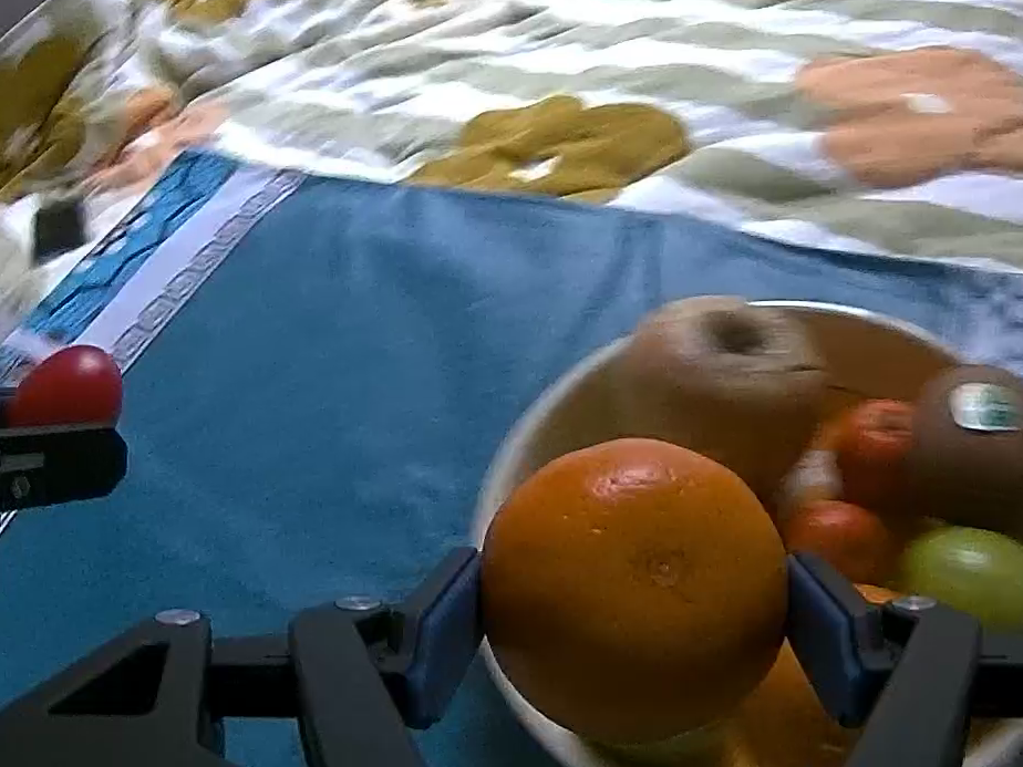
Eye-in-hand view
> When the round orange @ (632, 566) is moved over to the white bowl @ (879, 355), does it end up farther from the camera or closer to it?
farther
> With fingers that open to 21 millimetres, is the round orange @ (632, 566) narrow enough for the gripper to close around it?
no
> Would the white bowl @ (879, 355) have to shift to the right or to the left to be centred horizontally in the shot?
left
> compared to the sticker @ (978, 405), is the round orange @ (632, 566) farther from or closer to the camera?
closer
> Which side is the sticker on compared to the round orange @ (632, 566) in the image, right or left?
right
